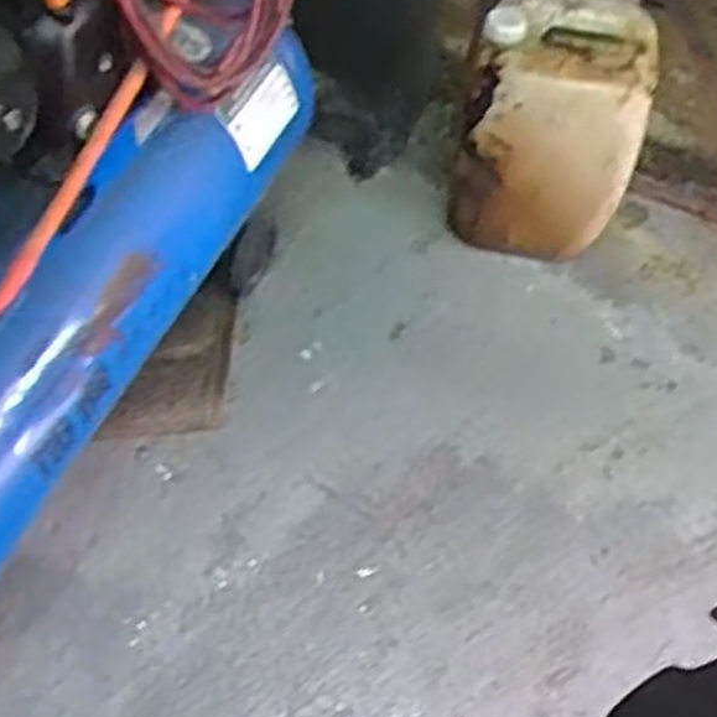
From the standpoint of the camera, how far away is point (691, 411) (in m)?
1.844

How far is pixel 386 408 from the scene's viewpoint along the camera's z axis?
1.849m

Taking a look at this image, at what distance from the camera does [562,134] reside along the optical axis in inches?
67.22

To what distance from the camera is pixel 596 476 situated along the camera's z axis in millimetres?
1750

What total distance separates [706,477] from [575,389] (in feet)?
0.929

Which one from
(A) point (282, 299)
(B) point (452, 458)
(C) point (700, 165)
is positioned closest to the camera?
(B) point (452, 458)

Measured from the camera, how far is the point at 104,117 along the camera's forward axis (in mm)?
1317

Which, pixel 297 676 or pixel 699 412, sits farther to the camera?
pixel 699 412

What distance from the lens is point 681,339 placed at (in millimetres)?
1923

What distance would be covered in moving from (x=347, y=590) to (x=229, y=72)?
835 mm

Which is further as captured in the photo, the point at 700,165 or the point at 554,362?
the point at 700,165

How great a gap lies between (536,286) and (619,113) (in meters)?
0.452

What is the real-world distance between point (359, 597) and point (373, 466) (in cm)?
25.4

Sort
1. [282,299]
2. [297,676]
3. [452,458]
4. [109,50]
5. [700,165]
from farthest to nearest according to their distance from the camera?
1. [700,165]
2. [282,299]
3. [452,458]
4. [297,676]
5. [109,50]

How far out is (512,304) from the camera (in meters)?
1.983

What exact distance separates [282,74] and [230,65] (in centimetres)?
15.4

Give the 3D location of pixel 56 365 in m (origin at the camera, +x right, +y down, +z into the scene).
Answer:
(-0.411, 0.010, 1.347)

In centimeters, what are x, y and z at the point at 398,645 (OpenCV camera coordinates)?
(6.2, 45.1, 154.4)

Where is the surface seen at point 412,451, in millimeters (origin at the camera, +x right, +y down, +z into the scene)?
(99, 168, 1782)

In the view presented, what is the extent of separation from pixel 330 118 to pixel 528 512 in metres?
0.935

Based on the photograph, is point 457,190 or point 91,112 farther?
point 457,190

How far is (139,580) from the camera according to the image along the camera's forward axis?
1599 millimetres

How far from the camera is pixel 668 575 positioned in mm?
1633
